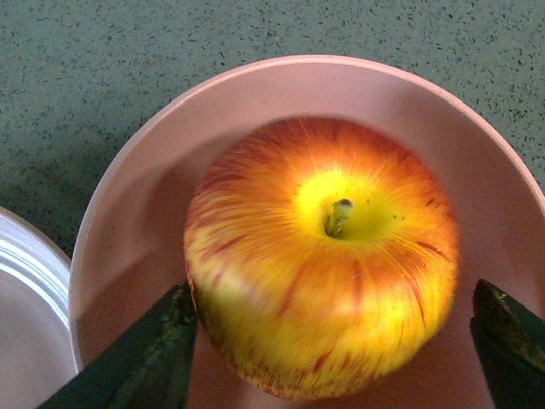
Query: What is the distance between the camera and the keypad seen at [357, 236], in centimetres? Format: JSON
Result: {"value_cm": null}
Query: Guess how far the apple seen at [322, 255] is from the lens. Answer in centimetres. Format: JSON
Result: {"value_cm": 8.6}
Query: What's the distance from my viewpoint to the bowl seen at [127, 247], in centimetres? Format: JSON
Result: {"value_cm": 11.9}
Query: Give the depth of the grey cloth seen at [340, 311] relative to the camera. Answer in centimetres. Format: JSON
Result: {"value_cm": null}
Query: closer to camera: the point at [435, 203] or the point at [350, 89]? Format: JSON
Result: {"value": "point at [435, 203]"}
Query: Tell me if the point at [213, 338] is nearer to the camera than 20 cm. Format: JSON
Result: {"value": true}
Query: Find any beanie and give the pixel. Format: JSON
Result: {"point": null}
